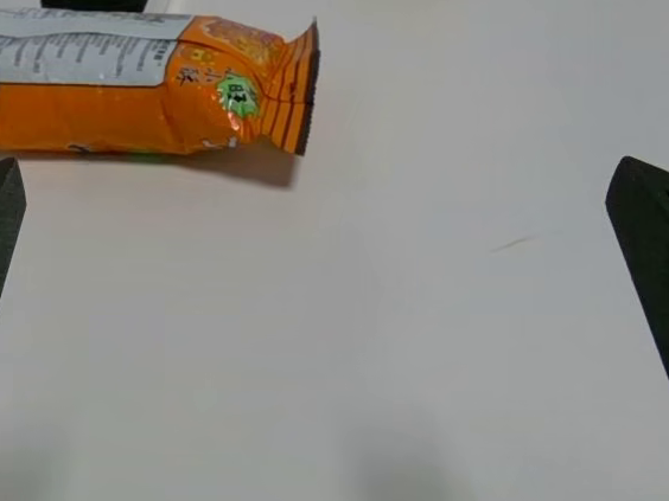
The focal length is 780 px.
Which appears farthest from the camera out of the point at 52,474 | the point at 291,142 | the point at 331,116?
the point at 331,116

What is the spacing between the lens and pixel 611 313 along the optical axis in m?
0.27

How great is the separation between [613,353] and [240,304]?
124mm

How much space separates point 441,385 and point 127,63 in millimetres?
180

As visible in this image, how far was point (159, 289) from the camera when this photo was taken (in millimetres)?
279

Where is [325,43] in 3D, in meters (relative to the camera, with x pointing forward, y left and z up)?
(0.431, 0.006, 0.116)

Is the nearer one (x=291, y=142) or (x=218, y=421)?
(x=218, y=421)

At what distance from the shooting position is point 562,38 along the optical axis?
0.44 meters

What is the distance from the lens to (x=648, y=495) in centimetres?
22.2

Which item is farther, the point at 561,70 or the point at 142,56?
the point at 561,70

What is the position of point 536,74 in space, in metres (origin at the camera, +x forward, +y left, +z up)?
(0.406, -0.102, 0.091)

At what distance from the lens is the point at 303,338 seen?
0.26m

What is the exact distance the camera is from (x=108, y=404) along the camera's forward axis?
9.41 inches

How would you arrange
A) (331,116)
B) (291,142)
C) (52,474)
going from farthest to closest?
(331,116) → (291,142) → (52,474)

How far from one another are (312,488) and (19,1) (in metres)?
0.41

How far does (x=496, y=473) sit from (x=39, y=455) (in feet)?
0.43

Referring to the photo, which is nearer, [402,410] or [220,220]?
[402,410]

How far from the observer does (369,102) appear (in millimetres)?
383

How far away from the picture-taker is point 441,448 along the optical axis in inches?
9.11

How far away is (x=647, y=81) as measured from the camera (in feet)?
1.32

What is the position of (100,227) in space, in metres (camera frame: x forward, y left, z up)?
(0.304, 0.095, 0.009)

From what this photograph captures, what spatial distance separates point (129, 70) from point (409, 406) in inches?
6.93

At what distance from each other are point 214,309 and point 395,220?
8.4cm
